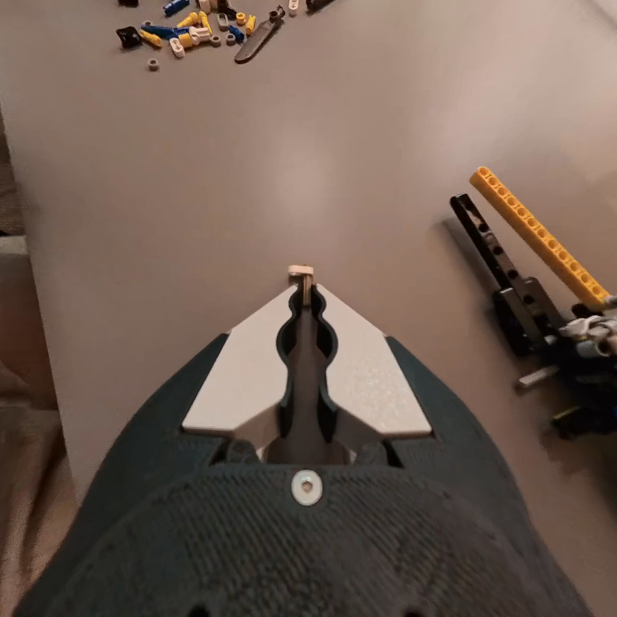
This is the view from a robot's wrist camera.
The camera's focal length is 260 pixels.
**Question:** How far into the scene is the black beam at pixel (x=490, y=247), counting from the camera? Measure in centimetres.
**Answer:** 15.2 cm or so.

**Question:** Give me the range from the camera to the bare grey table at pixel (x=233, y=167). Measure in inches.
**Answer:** Close to 7.0 in.

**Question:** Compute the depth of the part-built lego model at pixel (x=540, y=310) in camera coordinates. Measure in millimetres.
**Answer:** Somewhere near 143 mm.

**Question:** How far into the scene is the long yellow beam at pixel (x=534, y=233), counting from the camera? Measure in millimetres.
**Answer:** Somewhere near 145 mm.

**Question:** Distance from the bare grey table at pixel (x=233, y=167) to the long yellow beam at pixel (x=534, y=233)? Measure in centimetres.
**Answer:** Close to 18.9 cm.

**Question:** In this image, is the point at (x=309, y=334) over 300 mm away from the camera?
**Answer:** no

